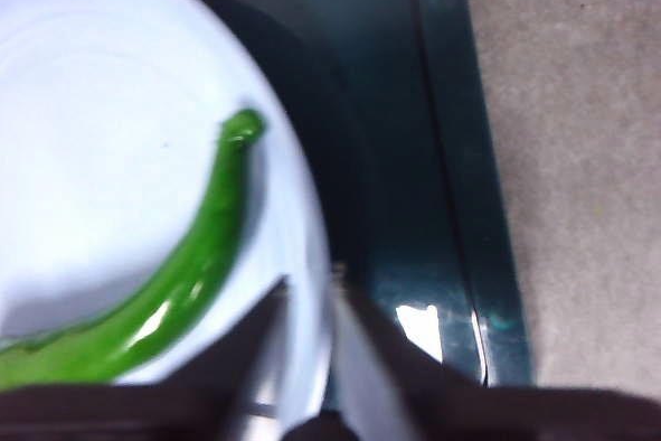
How far off is the pepper @ <187, 275> from the hand's fingertips, in mm? Tell me briefly. -> Distance from the fingertips to the pepper @ <187, 275>: 41 mm.
